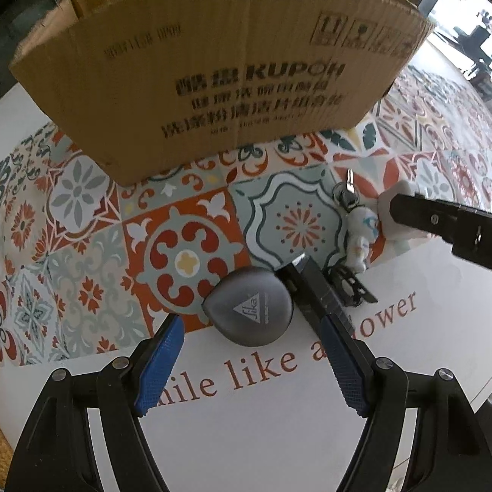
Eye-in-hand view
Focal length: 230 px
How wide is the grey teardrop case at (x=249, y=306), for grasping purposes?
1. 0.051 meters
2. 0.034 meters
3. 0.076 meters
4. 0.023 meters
1
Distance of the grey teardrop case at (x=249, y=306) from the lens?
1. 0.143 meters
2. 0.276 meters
1
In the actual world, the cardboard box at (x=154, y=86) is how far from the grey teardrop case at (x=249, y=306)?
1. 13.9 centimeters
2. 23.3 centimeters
1
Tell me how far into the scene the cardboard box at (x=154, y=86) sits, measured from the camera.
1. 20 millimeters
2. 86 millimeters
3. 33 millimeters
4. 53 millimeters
2
